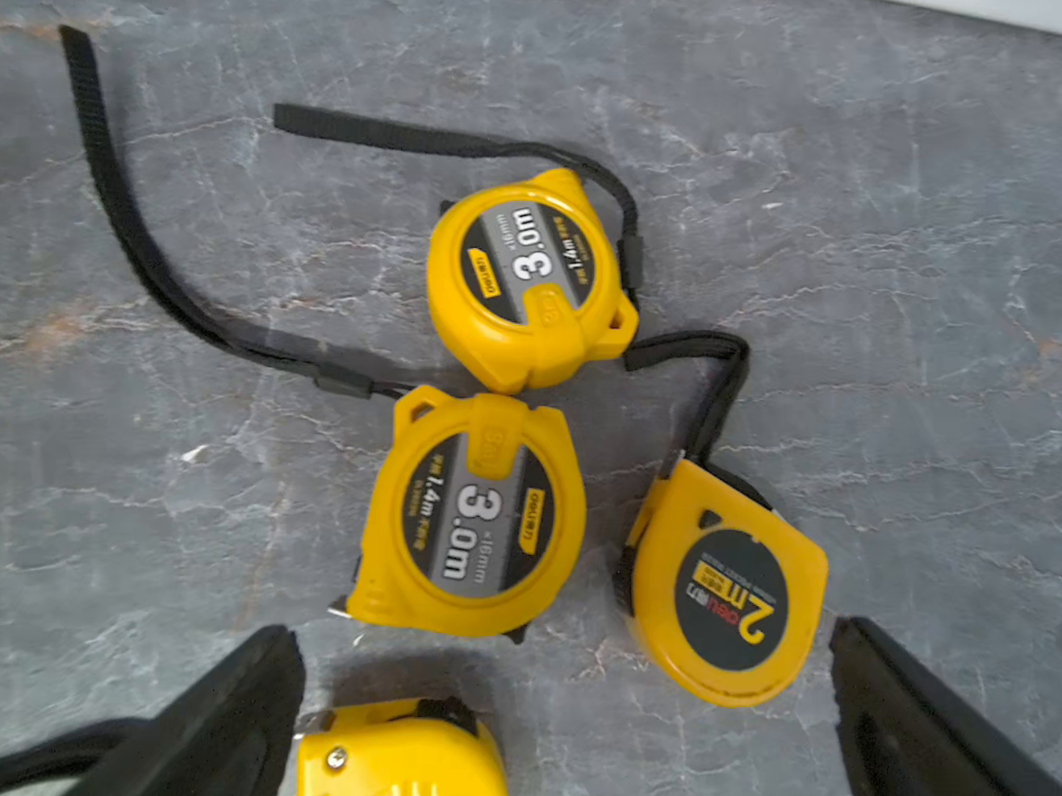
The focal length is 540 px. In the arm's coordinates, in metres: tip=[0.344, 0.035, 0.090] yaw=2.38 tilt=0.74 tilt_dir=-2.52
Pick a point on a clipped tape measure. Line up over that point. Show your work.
Clipped tape measure: at (472, 534)
Spot straight below the gripper: (532, 616)
Error right in the image: about -0.016 m
Error up in the image: about 0.019 m
Image right, in the arm's axes = (cos(yaw), sin(yaw)) = (cos(2.38), sin(2.38)) = (-0.724, 0.690)
Image up, in the arm's axes = (-sin(yaw), cos(yaw)) = (-0.690, -0.724)
Move = error right * image right + error up * image up = -0.016 * (-0.724, 0.690) + 0.019 * (-0.690, -0.724) = (-0.002, -0.025) m
Target = tip + move = (0.344, 0.035) + (-0.002, -0.025) = (0.342, 0.010) m
Distance to move = sqrt((-0.002)^2 + (-0.025)^2) = 0.025 m
Lined up already (within 0.02 m)? 0.025 >= 0.02, so no
